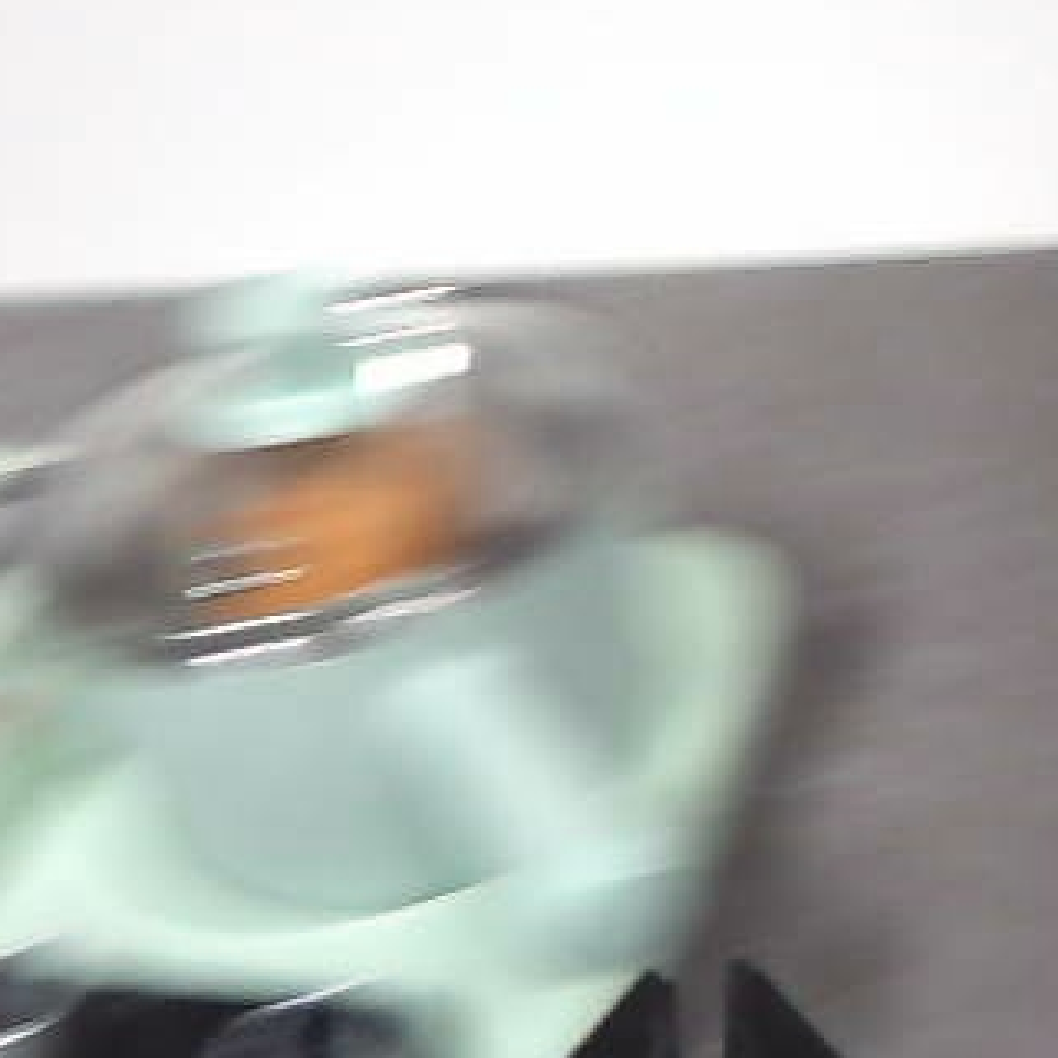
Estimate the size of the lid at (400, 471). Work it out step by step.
Physical size ≈ 14.3 cm
Opposite edges: (67, 471), (617, 471)
Size in the image = 617 - 67 = 550 px
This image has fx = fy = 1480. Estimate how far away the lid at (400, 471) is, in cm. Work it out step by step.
Depth = focal length * physical size / size in the image = 1480 * 14.3 / 550 = 38.5 cm
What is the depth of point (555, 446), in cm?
38.5
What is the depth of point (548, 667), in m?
0.352
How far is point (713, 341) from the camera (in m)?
0.700
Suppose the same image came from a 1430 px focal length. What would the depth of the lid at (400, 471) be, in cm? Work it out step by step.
Depth = focal length * physical size / size in the image = 1430 * 14.3 / 550 = 37.2 cm
